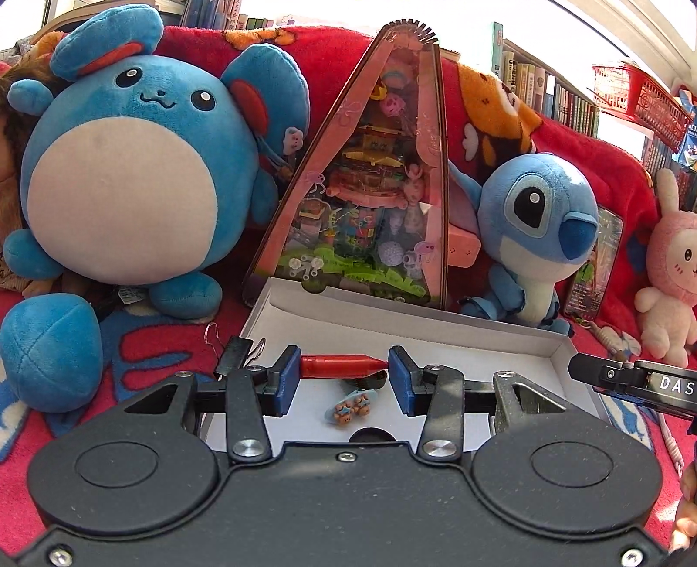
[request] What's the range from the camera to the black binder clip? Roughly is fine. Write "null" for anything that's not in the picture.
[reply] 18 cm
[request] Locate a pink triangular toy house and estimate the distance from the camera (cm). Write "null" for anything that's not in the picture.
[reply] (x=370, y=196), 24 cm
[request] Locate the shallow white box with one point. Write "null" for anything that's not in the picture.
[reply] (x=435, y=344)
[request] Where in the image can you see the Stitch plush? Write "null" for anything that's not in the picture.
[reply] (x=536, y=227)
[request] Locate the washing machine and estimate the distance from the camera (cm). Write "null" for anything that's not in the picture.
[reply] null
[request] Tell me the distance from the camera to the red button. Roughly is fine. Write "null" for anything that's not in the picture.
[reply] null
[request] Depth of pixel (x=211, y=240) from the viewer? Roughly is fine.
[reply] 22 cm
